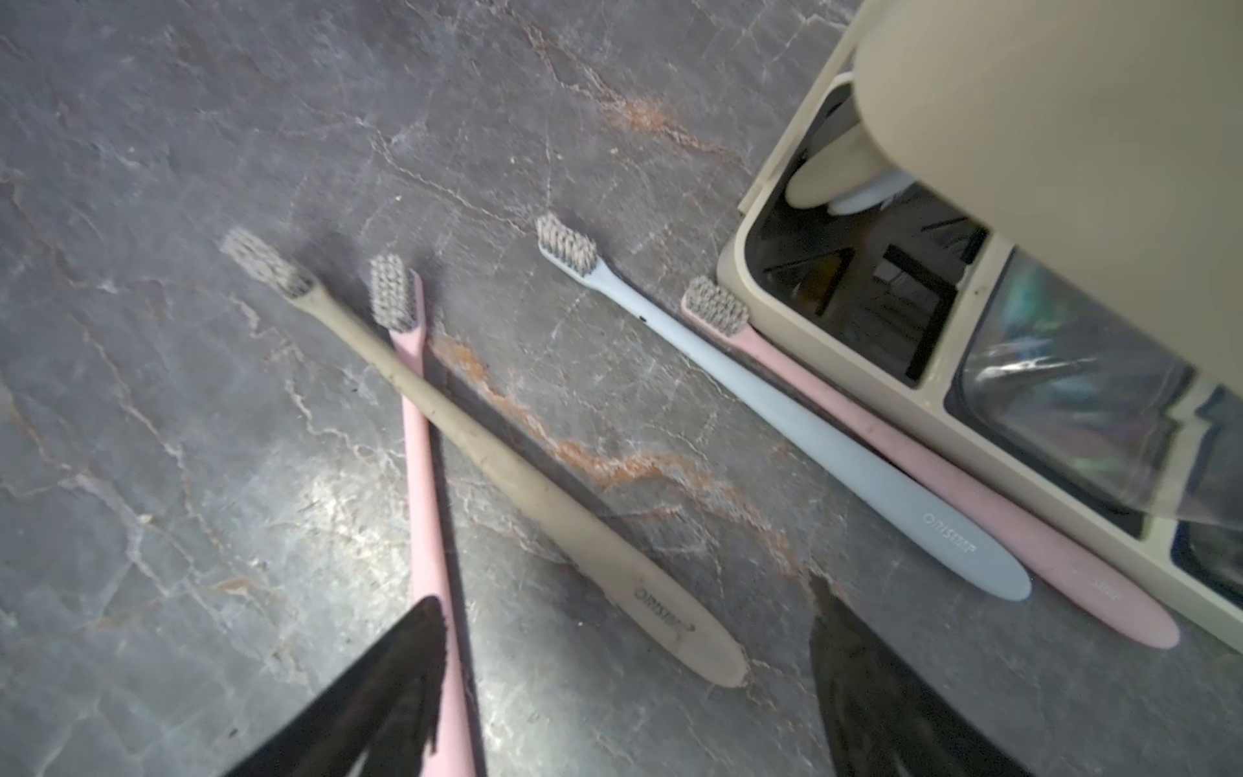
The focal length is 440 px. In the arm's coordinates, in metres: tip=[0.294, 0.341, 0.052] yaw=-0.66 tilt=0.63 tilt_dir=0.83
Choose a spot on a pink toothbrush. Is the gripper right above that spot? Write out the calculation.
Pink toothbrush: at (425, 471)
Spot straight below the gripper: (619, 578)
Gap right in the picture: about -0.060 m
Gap up in the picture: about 0.029 m
Picture right, in the arm's axes = (cos(yaw), sin(yaw)) = (cos(-0.66), sin(-0.66)) = (0.790, -0.613)
Picture up, in the arm's axes = (-sin(yaw), cos(yaw)) = (0.613, 0.790)
Move = gap right * picture right + gap up * picture up = -0.060 * (0.790, -0.613) + 0.029 * (0.613, 0.790) = (-0.030, 0.060) m
Goal = tip + move = (0.294, 0.341) + (-0.030, 0.060) = (0.264, 0.401) m
Length of the move = sqrt((-0.030)^2 + 0.060^2) = 0.067 m
Lined up (within 0.02 m)? 0.067 >= 0.02, so no
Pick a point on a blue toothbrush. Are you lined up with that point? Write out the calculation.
Blue toothbrush: at (806, 431)
Spot straight below the gripper: (619, 578)
Gap right in the picture: about 0.057 m
Gap up in the picture: about 0.042 m
Picture right, in the arm's axes = (cos(yaw), sin(yaw)) = (cos(-0.66), sin(-0.66)) = (0.790, -0.613)
Picture up, in the arm's axes = (-sin(yaw), cos(yaw)) = (0.613, 0.790)
Move = gap right * picture right + gap up * picture up = 0.057 * (0.790, -0.613) + 0.042 * (0.613, 0.790) = (0.071, -0.002) m
Goal = tip + move = (0.294, 0.341) + (0.071, -0.002) = (0.365, 0.339) m
Length of the move = sqrt(0.071^2 + (-0.002)^2) = 0.071 m
Lined up (within 0.02 m)? 0.071 >= 0.02, so no
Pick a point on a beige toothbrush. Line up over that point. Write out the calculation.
Beige toothbrush: at (484, 450)
Spot straight below the gripper: (619, 578)
Gap right in the picture: about -0.042 m
Gap up in the picture: about 0.036 m
Picture right, in the arm's axes = (cos(yaw), sin(yaw)) = (cos(-0.66), sin(-0.66)) = (0.790, -0.613)
Picture up, in the arm's axes = (-sin(yaw), cos(yaw)) = (0.613, 0.790)
Move = gap right * picture right + gap up * picture up = -0.042 * (0.790, -0.613) + 0.036 * (0.613, 0.790) = (-0.011, 0.054) m
Goal = tip + move = (0.294, 0.341) + (-0.011, 0.054) = (0.283, 0.395) m
Length of the move = sqrt((-0.011)^2 + 0.054^2) = 0.055 m
Already lined up (within 0.02 m)? 0.055 >= 0.02, so no
